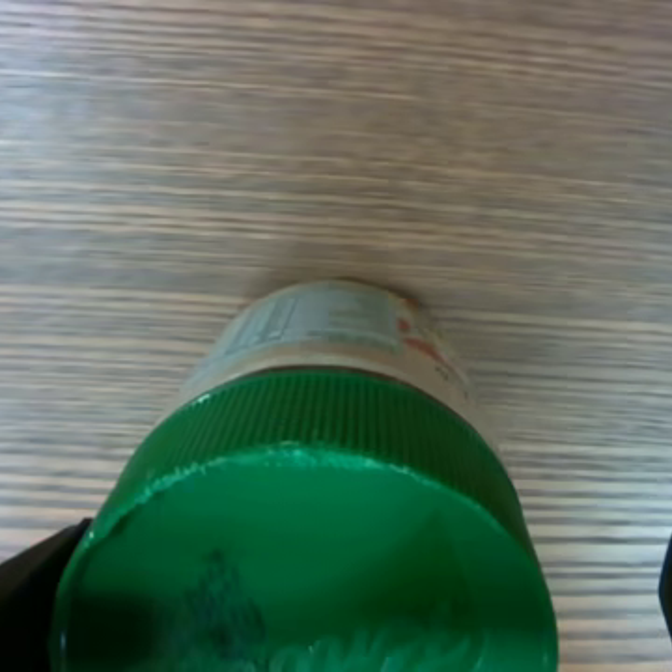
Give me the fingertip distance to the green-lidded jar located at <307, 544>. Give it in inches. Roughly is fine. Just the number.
1

